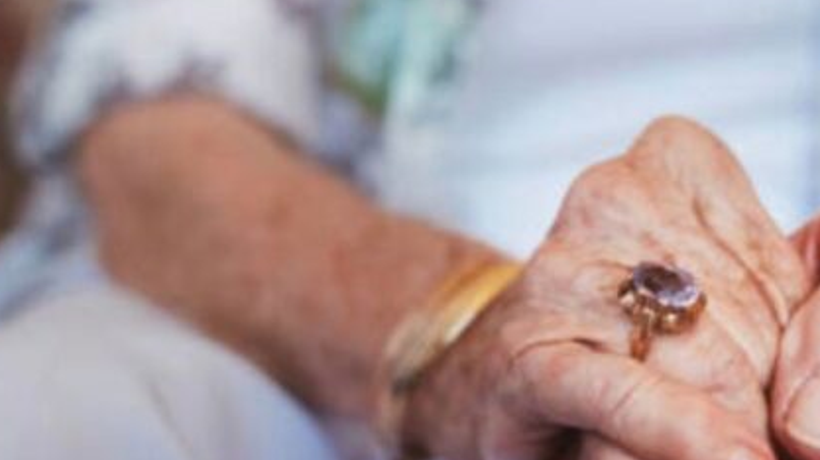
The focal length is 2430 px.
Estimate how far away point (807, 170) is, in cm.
66.6
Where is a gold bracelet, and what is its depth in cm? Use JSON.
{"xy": [429, 348], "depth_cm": 59.8}
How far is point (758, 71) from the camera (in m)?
0.66
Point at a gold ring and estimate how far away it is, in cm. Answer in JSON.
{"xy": [659, 303], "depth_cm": 51.9}
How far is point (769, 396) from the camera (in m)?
0.52
